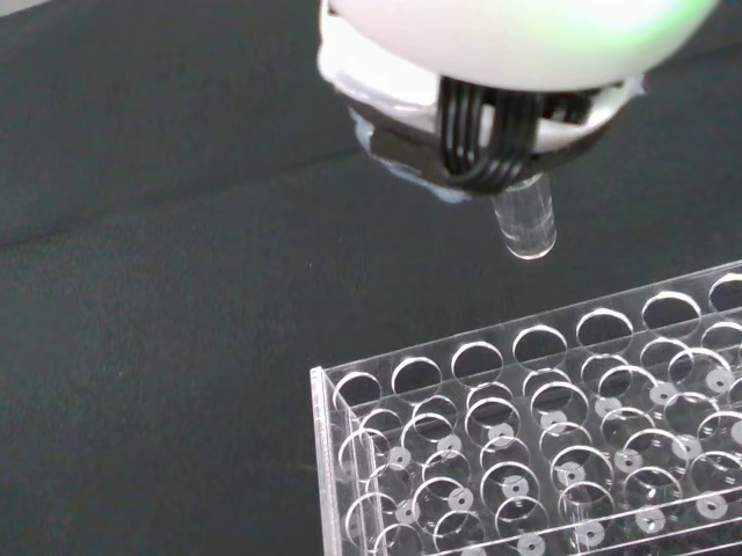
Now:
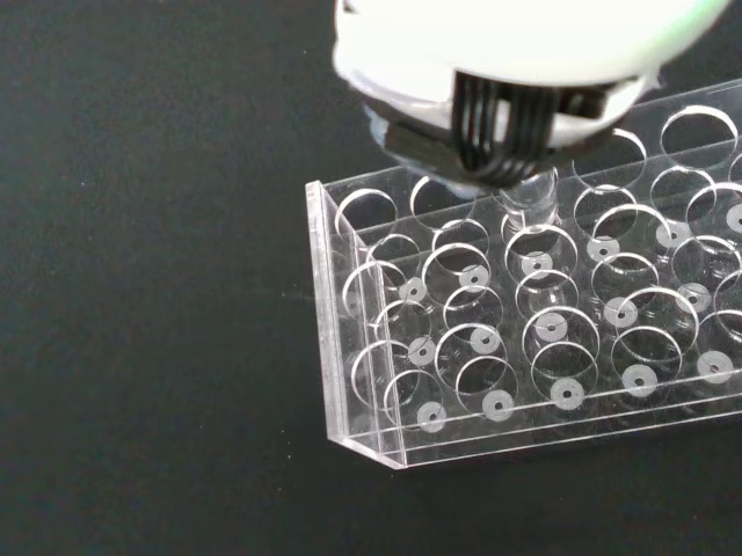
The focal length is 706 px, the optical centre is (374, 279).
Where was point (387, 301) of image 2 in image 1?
[377, 466]
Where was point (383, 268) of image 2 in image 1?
[372, 437]
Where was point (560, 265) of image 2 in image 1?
[519, 435]
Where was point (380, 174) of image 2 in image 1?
[369, 360]
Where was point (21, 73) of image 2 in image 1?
[73, 282]
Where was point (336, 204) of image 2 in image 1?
[334, 384]
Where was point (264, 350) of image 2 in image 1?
[271, 515]
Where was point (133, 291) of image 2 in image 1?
[158, 465]
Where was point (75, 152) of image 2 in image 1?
[116, 347]
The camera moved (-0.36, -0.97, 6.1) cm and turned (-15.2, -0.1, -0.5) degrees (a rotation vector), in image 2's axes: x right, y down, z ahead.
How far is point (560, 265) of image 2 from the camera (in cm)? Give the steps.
Match in image 1: (519, 435)
Lens distortion: small
Without the rotation = (519, 435) rotated by (15.2, 0.1, 0.5) degrees = (516, 246)
Shift in x = 516 - 560 = -44 px
Pixels from centre = 516 - 374 = 142 px
Depth = (focal length * move right - pixels from centre * move ahead) / shift = (706 * (-0.36) - 142 * 6.1) / (-44) = (-254.16 - 866.2) / (-44) = -1120.36 / (-44) = 25.5 cm
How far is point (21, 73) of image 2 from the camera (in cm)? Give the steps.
Match in image 1: (73, 282)
Lens distortion: small
Without the rotation = (73, 282) rotated by (15.2, 0.1, 0.5) degrees = (65, 88)
Shift in x = 65 - 21 = 44 px
Pixels from centre = 65 - 374 = -309 px
Depth = (focal length * move right - pixels from centre * move ahead) / shift = (706 * (-0.36) - (-309) * 6.1) / 44 = (-254.16 - (-1884.9)) / 44 = 1630.74 / 44 = 37.1 cm
